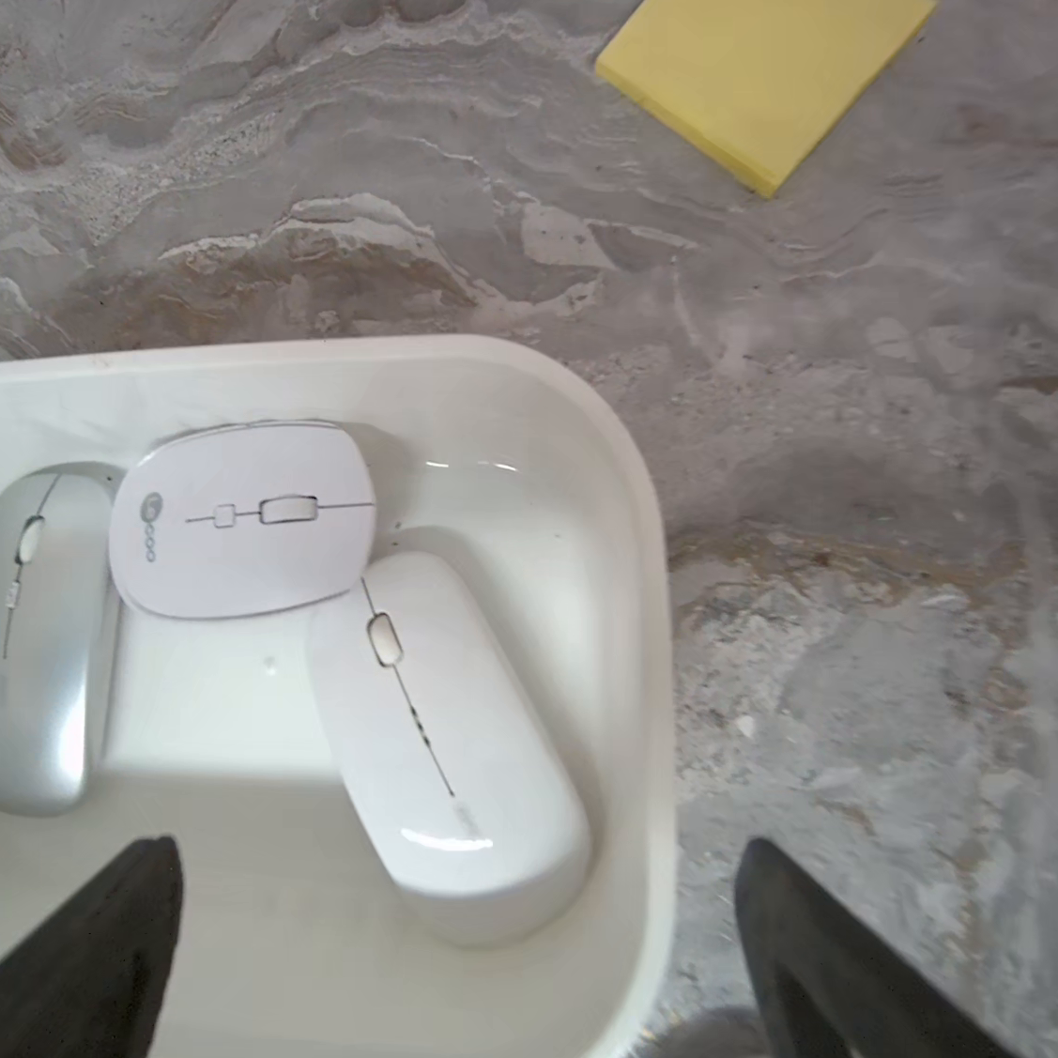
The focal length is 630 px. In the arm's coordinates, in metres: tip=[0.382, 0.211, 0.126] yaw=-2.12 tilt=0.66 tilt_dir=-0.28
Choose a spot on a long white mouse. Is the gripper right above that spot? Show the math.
Long white mouse: at (451, 747)
Going straight down, the gripper lands at: (520, 759)
Offset right in the image: about -0.019 m
Offset up in the image: about 0.002 m
Image right, in the arm's axes = (cos(yaw), sin(yaw)) = (cos(-2.12), sin(-2.12)) = (-0.522, -0.853)
Image up, in the arm's axes = (-sin(yaw), cos(yaw)) = (0.853, -0.522)
Move = offset right * image right + offset up * image up = -0.019 * (-0.522, -0.853) + 0.002 * (0.853, -0.522) = (0.012, 0.015) m
Target = tip + move = (0.382, 0.211) + (0.012, 0.015) = (0.394, 0.226) m
Length of the move = sqrt(0.012^2 + 0.015^2) = 0.019 m
Lined up (within 0.02 m)? 0.019 < 0.02, so yes
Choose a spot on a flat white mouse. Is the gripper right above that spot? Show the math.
Flat white mouse: at (244, 522)
Going straight down, the gripper lands at: (520, 759)
Offset right in the image: about -0.084 m
Offset up in the image: about 0.063 m
Image right, in the arm's axes = (cos(yaw), sin(yaw)) = (cos(-2.12), sin(-2.12)) = (-0.522, -0.853)
Image up, in the arm's axes = (-sin(yaw), cos(yaw)) = (0.853, -0.522)
Move = offset right * image right + offset up * image up = -0.084 * (-0.522, -0.853) + 0.063 * (0.853, -0.522) = (0.098, 0.039) m
Target = tip + move = (0.382, 0.211) + (0.098, 0.039) = (0.480, 0.250) m
Length of the move = sqrt(0.098^2 + 0.039^2) = 0.105 m
Lined up (within 0.02 m)? 0.105 >= 0.02, so no
